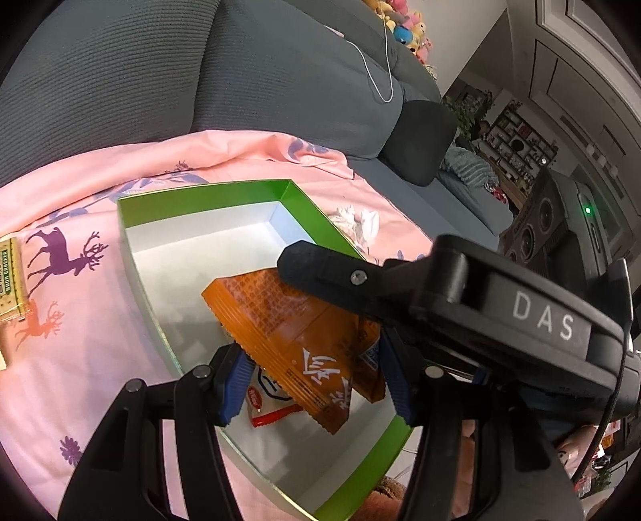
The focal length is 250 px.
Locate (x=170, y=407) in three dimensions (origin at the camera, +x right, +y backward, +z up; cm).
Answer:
(-5.1, -6.1, -4.9)

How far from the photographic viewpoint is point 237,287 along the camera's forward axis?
0.324ft

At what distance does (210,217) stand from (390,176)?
0.67 meters

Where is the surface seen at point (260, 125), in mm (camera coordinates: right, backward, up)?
(-115, -404, 261)

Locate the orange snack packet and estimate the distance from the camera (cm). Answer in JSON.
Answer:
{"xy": [281, 321], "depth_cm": 9.8}

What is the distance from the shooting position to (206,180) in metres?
0.32

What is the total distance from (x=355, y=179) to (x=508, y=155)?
3829 millimetres

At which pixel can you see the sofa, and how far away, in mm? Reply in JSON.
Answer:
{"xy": [160, 80], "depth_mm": 224}

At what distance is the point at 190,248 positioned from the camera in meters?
0.23

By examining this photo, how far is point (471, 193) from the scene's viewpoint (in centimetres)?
101.4

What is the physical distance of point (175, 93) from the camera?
0.27 metres

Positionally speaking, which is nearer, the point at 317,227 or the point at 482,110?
the point at 317,227

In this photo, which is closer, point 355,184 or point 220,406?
point 220,406

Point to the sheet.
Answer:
[100, 321]

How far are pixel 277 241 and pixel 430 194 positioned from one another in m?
0.78

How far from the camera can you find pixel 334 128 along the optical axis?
1.752ft

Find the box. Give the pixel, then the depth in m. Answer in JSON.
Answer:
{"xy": [200, 192], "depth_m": 0.197}

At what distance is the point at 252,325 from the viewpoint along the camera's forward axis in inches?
3.72

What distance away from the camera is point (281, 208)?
0.960 ft

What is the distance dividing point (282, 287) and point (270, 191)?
189mm
